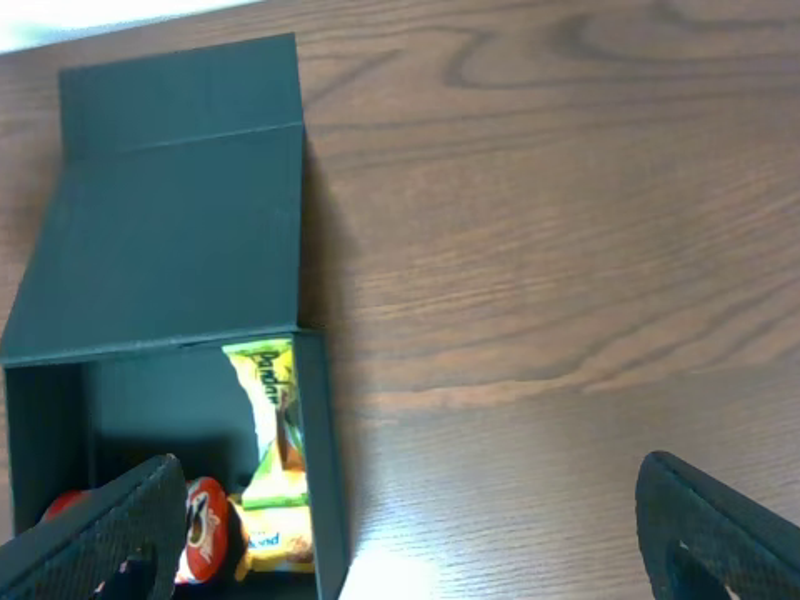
Input: To set a cup down as far from the yellow Apollo snack packet seen at (x=277, y=527) as possible, which side of the image should it go on, left or right?
Output: right
Input: Which vertical line of a 3x3 composition grid lies closer to the box seen at (x=159, y=282): left or right?
Output: left
Input: Measuring x from the photo's centre, increasing to the left, is the box seen at (x=159, y=282)'s horizontal error negative or positive?
Output: positive
